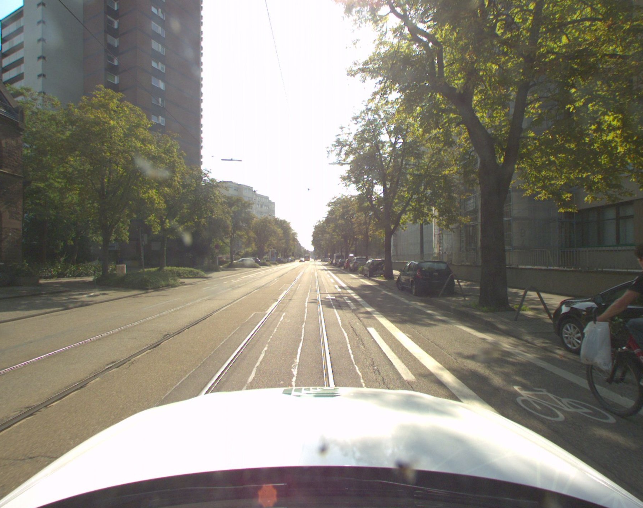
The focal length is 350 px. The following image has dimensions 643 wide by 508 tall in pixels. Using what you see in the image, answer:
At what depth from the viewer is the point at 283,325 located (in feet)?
26.3

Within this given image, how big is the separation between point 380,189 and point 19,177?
20.4 meters

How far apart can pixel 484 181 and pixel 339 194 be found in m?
46.2

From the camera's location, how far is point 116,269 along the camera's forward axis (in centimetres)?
2900

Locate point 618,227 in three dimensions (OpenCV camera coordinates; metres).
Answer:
(17.83, -1.59, 21.78)

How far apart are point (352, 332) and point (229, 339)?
2.47 meters

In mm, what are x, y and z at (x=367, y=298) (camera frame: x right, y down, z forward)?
(1782, 1723, 13840)

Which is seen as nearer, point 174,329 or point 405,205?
point 174,329

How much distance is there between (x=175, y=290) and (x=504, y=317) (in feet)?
50.8

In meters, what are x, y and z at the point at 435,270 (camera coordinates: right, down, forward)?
(4.77, 0.67, 14.93)

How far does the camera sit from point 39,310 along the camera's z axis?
10.5 m

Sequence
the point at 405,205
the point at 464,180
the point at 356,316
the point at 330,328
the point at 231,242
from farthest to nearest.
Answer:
1. the point at 231,242
2. the point at 405,205
3. the point at 464,180
4. the point at 356,316
5. the point at 330,328

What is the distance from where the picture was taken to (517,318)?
867 cm

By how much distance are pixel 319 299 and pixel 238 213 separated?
3889 cm

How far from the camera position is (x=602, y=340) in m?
3.33

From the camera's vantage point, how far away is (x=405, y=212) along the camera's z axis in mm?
25367

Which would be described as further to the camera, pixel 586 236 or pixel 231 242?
pixel 231 242

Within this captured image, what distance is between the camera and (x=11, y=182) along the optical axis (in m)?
16.4

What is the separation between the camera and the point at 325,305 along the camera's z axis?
11.3m

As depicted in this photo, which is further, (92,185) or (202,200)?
(202,200)

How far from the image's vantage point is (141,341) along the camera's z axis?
6307 mm

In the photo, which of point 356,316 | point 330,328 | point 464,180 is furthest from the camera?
point 464,180

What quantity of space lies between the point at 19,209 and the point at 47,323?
12210 mm
